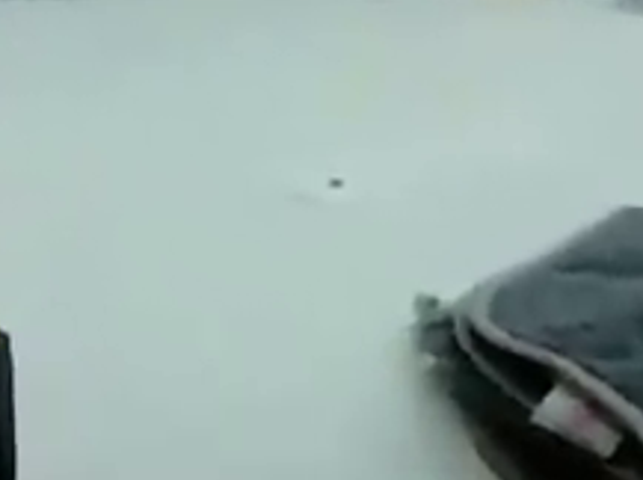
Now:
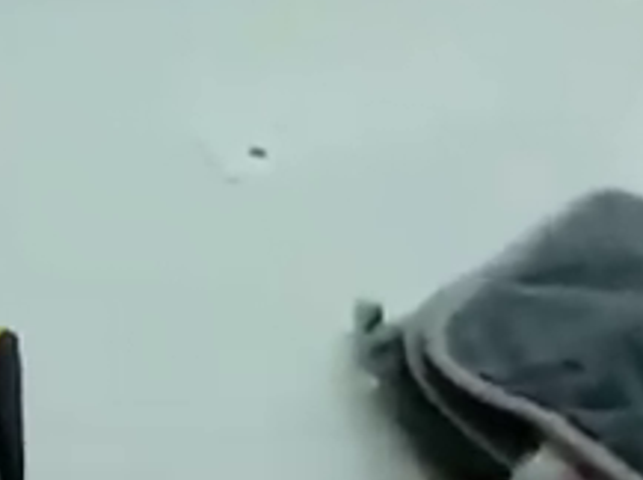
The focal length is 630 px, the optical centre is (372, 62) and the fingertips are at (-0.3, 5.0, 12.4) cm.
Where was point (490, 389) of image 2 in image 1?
[518, 343]
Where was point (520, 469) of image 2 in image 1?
[539, 406]
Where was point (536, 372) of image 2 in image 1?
[558, 330]
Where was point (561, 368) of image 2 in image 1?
[579, 329]
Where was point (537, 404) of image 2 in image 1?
[556, 353]
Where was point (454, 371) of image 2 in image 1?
[490, 331]
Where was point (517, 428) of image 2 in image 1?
[538, 372]
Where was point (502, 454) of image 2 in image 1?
[527, 399]
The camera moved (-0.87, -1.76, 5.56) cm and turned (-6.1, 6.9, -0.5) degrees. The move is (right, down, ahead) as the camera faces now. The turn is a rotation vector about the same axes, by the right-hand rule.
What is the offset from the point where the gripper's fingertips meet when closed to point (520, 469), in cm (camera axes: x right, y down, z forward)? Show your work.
Same point in image 1: (539, 406)
Lens distortion: too large to triangulate
Depth by eye ≈ 14.6 cm
Right of the camera ≈ 4.1 cm
Down from the camera ≈ 11.4 cm
Offset = (right, down, depth) - fingertips = (4.1, 11.4, 14.6) - (-0.3, 5.0, 12.4) = (4.4, 6.4, 2.2) cm
Between the fingers? no
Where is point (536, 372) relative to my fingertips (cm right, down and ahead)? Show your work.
Same point in image 1: (558, 330)
Lens distortion: noticeable, but triangulation still works here
With the camera's turn undone = (558, 330) rotated by (6.1, -6.9, 0.5) degrees = (471, 249)
Parallax in y = 249 - 372 = -123 px
Pixels from centre = 249 - 62 = 187 px
Depth = (focal length · move down - pixels from centre · move ahead) / parallax = (630 · (-1.76) - 187 · 5.56) / (-123) = (-1108.8 - 1039.72) / (-123) = -2148.52 / (-123) = 17.5 cm
Right of the camera ≈ 5.1 cm
Down from the camera ≈ 9.7 cm
Offset = (right, down, depth) - fingertips = (5.1, 9.7, 17.5) - (-0.3, 5.0, 12.4) = (5.4, 4.7, 5.1) cm
Between the fingers? no
